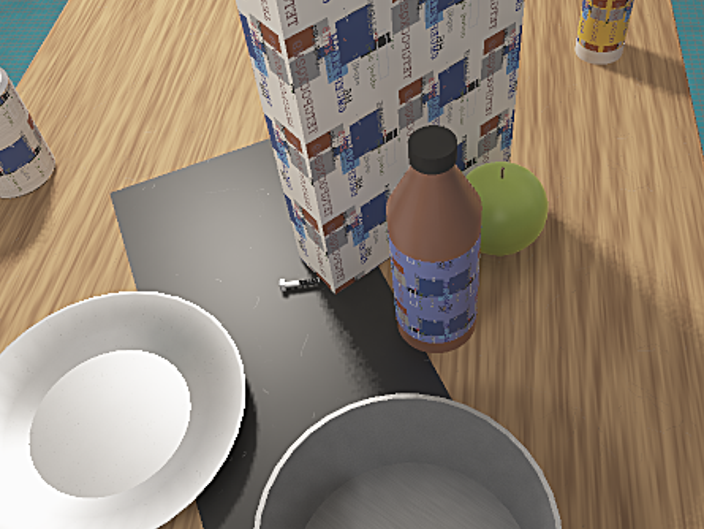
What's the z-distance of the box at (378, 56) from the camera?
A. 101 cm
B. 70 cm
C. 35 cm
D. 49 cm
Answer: D.
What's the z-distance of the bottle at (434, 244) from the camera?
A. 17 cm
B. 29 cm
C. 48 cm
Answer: C.
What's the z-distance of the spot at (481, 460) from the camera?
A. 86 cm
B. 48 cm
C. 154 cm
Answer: B.
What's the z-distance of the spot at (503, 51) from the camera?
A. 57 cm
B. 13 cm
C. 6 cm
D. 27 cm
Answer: A.
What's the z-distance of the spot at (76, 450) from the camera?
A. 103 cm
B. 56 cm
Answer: B.
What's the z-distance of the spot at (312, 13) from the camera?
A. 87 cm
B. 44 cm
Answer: B.
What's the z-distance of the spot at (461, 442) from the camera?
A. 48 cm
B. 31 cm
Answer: A.
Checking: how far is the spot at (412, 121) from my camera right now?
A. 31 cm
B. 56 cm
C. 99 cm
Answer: B.
